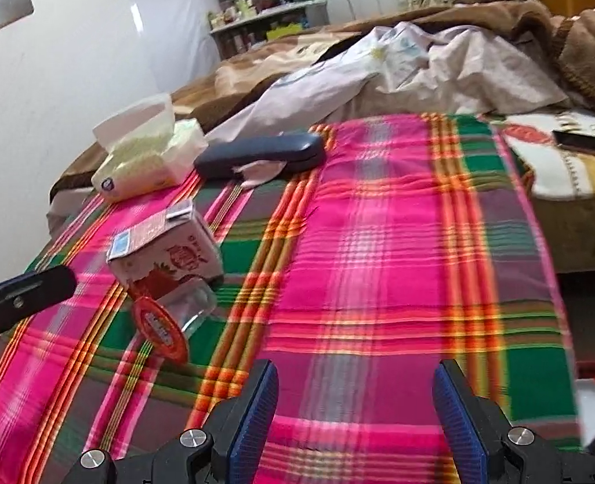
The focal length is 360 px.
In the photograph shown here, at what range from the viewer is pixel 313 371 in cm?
16.7

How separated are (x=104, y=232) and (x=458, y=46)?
2.217ft

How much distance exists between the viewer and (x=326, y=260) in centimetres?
22.8

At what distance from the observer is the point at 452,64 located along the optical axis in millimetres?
576

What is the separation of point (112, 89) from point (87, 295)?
162.3 centimetres

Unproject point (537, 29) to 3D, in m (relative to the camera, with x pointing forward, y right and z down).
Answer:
(0.522, 0.467, -0.466)

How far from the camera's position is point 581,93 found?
1.751ft

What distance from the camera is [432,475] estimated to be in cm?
11.1

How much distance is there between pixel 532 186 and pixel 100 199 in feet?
1.91

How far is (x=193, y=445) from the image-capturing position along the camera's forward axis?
0.231 feet

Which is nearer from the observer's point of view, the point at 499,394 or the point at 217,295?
the point at 499,394

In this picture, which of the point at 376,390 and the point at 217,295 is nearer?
the point at 376,390

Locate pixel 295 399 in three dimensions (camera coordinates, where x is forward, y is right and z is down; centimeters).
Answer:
(15.8, -0.2, 7.4)

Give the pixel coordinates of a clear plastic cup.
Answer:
[192, 310]

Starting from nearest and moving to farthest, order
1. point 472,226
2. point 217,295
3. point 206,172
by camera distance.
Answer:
point 472,226, point 217,295, point 206,172

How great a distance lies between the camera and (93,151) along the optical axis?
2.453ft

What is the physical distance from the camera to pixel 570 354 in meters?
0.13

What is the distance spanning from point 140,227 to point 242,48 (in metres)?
2.42

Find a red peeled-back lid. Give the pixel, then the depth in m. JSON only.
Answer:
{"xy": [160, 331], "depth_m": 0.188}
